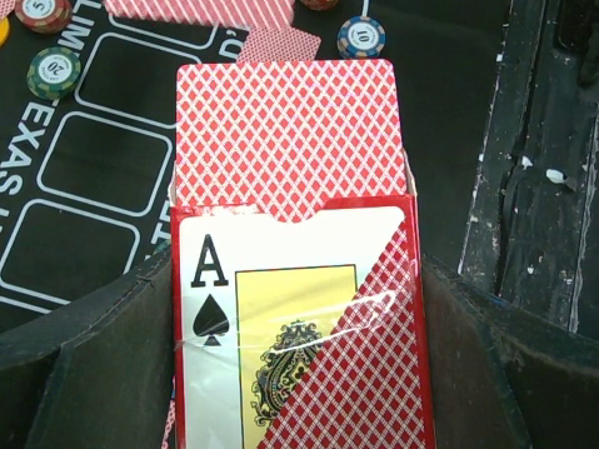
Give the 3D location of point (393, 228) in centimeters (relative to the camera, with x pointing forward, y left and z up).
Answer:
(13.0, -2.5, -0.1)

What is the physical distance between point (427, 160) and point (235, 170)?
320 mm

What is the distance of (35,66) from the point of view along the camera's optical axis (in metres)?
0.394

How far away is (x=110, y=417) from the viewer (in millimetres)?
35

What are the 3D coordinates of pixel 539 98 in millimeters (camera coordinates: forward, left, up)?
(451, -226, 119)

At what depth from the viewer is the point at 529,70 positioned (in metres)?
0.456

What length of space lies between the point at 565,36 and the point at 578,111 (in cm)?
7.8

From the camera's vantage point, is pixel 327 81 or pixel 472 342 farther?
pixel 327 81

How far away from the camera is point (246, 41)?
0.432 m

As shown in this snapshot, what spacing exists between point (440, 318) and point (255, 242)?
4.9 cm

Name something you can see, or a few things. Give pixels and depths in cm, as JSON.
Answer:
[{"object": "deck", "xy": [290, 146], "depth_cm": 13.6}]

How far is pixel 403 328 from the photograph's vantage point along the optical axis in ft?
0.405

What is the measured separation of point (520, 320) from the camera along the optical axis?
0.301ft

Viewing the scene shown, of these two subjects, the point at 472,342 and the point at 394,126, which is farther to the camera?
the point at 394,126

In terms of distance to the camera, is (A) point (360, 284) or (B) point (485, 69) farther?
(B) point (485, 69)

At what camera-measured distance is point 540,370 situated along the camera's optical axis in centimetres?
3.3

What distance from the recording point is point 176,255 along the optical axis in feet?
0.413

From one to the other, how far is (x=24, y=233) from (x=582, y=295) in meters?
0.458
